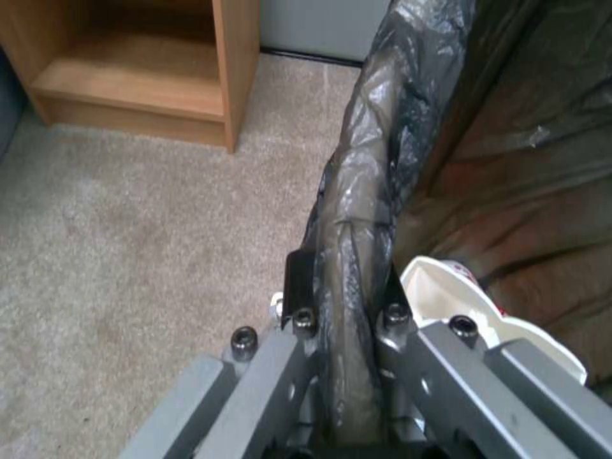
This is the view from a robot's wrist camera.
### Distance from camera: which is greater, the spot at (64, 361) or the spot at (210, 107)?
the spot at (210, 107)

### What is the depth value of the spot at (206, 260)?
approximately 0.549 meters

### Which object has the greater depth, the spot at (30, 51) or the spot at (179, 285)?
the spot at (30, 51)

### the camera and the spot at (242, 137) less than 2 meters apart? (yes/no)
yes

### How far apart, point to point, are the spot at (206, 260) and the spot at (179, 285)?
approximately 0.055 meters

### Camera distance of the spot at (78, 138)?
approximately 0.648 meters

